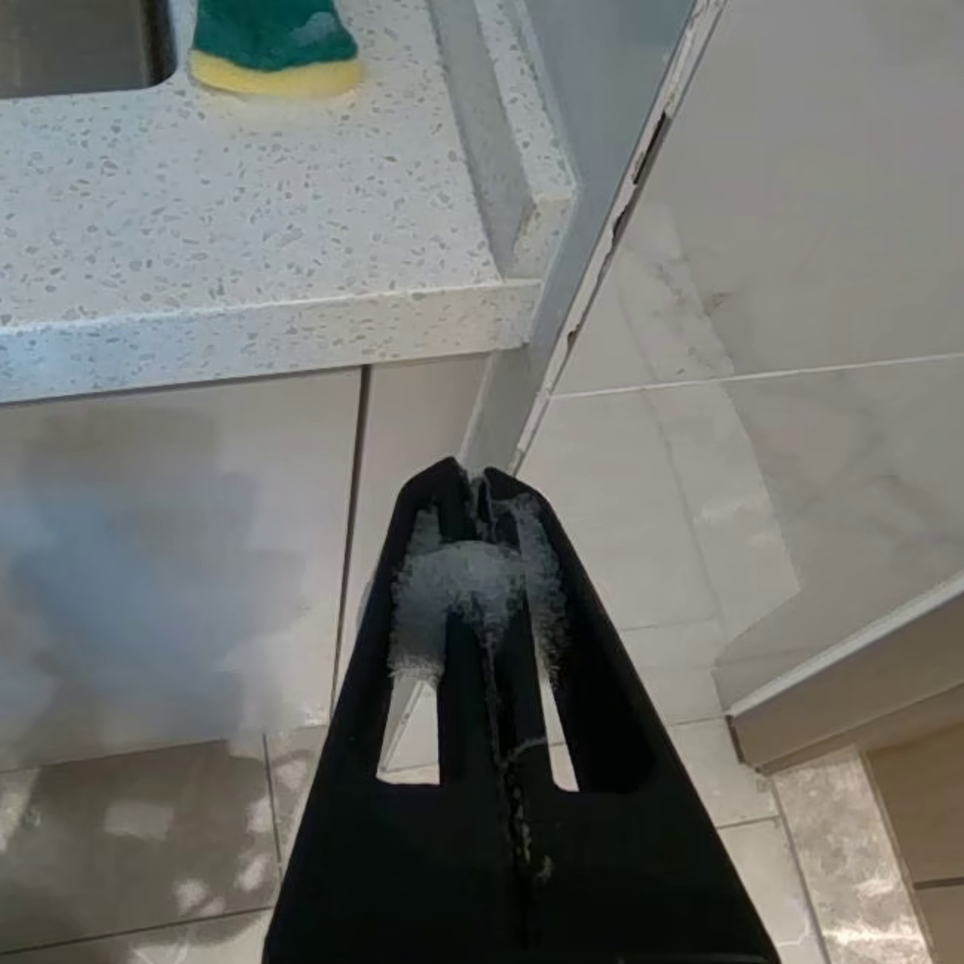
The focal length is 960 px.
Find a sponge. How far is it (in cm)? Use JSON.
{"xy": [275, 49], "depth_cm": 31.3}
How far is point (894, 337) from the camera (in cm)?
33.7
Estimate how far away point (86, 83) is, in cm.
35.3
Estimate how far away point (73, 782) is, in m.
0.958
